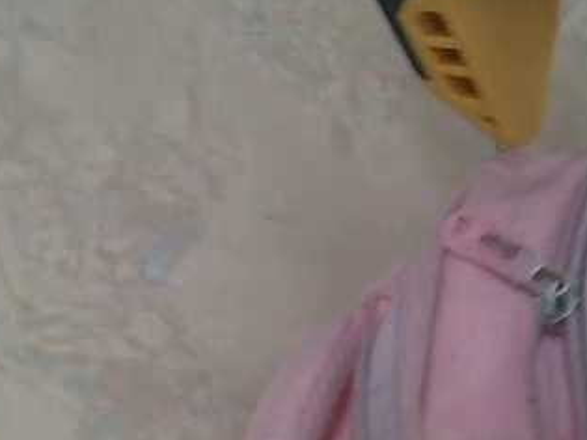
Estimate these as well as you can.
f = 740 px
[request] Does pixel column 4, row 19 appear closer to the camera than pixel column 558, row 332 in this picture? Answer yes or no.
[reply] no
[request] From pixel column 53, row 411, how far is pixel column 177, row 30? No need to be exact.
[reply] 18 centimeters
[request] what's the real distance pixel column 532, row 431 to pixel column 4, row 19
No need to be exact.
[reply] 25 centimeters
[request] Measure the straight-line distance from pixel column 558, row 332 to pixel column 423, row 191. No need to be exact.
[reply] 13 centimeters
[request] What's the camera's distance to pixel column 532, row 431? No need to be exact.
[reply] 17 centimeters
